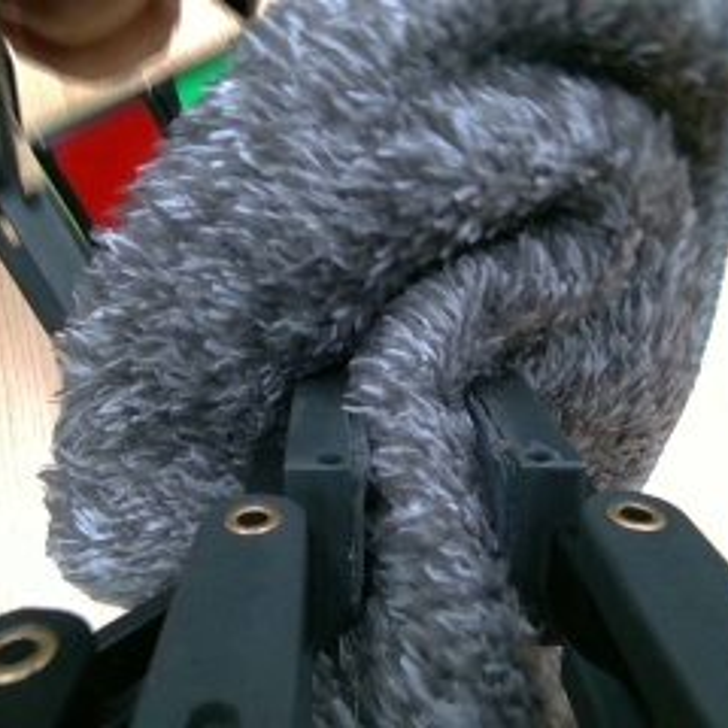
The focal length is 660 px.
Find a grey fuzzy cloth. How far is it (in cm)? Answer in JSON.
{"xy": [435, 259], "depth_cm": 8.1}
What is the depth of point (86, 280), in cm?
8.2
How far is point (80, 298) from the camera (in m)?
0.083
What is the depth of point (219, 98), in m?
0.075
